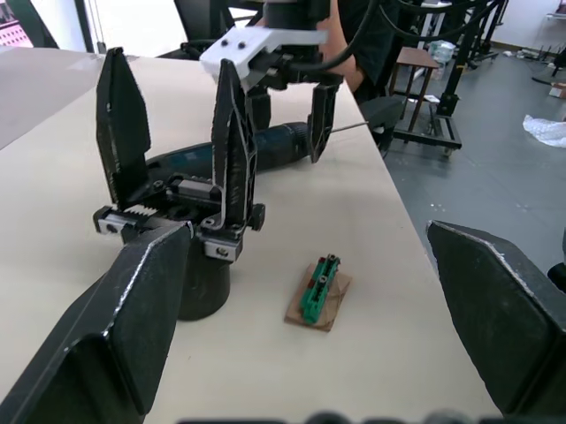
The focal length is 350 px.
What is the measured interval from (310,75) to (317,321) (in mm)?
183

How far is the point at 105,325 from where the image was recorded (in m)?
0.057

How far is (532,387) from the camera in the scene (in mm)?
62

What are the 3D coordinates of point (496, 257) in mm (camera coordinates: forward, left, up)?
(71, -44, -10)

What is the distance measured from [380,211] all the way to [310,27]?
159 millimetres

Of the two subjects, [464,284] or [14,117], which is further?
[14,117]

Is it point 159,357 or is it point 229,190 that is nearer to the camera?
point 159,357

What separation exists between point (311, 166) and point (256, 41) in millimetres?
149

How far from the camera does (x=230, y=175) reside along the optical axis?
0.157m

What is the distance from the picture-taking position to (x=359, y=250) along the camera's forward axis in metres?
0.262

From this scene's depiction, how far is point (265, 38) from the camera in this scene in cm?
24.3

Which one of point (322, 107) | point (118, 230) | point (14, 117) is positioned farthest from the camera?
point (14, 117)

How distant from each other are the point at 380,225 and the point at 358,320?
103 mm

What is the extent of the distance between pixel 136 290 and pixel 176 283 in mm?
22

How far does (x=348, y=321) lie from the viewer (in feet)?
0.685

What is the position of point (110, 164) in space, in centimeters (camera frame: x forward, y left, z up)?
(16.4, 8.0, 2.1)

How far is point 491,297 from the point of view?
0.072m

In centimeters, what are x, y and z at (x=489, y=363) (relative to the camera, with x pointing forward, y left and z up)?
(7.3, -4.4, -3.2)

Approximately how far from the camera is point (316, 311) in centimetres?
19.7

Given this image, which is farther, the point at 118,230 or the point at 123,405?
the point at 118,230

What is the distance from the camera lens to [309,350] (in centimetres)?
19.1

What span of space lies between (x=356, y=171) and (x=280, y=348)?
8.73 inches

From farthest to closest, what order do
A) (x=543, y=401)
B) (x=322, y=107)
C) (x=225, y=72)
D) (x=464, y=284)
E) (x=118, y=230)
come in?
(x=322, y=107) > (x=118, y=230) > (x=225, y=72) > (x=464, y=284) > (x=543, y=401)
